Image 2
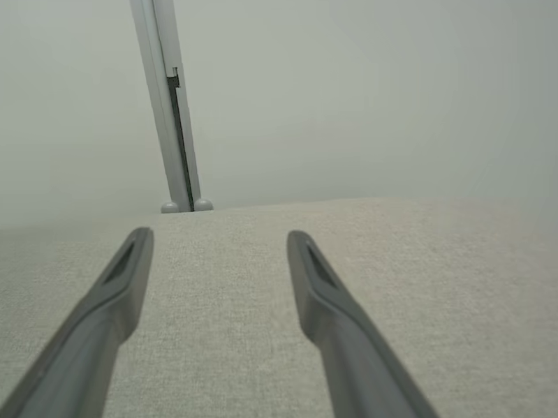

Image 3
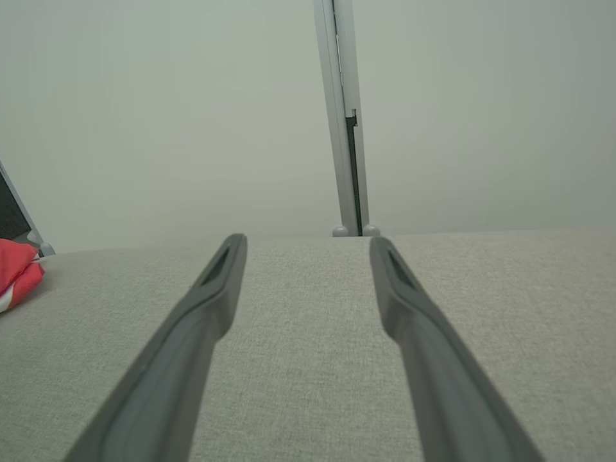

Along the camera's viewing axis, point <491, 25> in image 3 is 49.6 centimetres out.
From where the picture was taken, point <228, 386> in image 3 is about 23.4 centimetres away.
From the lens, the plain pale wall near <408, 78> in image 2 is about 61.4 centimetres away.
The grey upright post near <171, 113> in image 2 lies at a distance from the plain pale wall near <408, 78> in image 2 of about 41.1 centimetres.
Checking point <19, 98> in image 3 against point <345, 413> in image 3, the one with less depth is point <345, 413> in image 3.
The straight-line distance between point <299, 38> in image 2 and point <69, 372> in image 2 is 60.2 centimetres.
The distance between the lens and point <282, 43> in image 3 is 58.7 centimetres.
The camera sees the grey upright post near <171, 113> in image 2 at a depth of 61.0 centimetres.
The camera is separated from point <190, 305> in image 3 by 7.7 centimetres.
